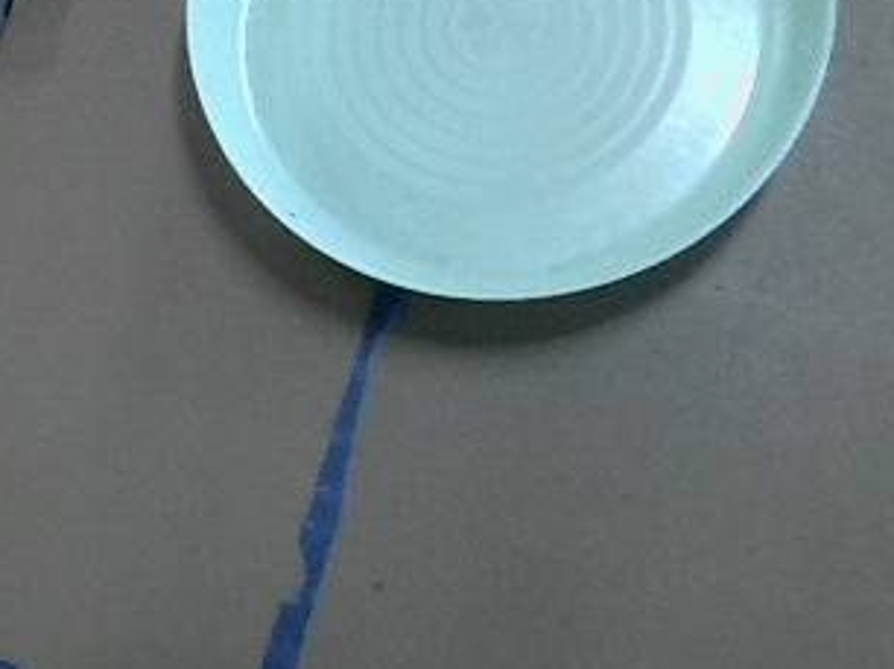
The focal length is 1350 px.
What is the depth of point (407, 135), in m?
0.401
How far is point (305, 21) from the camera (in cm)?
40.9
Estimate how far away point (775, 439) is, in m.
0.377
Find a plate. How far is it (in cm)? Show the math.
Pixel: (512, 33)
Opposite edges: (188, 45), (831, 45)
Size in the image = 831 - 188 = 643 px
Actual size ~ 18.4 cm
Depth = focal length * actual size / size in the image = 1350 * 18.4 / 643 = 38.6 cm
